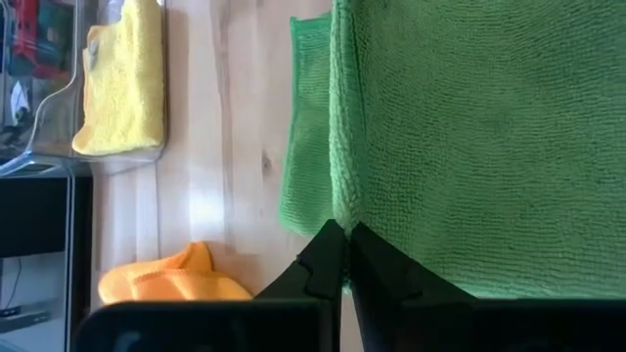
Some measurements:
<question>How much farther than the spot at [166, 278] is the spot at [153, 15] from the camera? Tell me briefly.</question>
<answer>Looks like 73 mm.</answer>
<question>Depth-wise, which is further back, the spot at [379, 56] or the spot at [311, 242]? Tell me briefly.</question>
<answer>The spot at [379, 56], by depth.</answer>
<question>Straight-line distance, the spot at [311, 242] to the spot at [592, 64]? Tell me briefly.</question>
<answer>Approximately 139 mm.</answer>
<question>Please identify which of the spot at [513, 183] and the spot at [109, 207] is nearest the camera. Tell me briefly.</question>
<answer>Closer: the spot at [513, 183]</answer>
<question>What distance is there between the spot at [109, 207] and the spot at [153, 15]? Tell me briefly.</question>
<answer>They're about 217 mm apart.</answer>
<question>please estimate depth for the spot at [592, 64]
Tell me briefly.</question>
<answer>I'd say 129 mm.</answer>
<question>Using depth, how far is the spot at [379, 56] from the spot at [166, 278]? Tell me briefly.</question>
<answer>Somewhere around 216 mm.</answer>
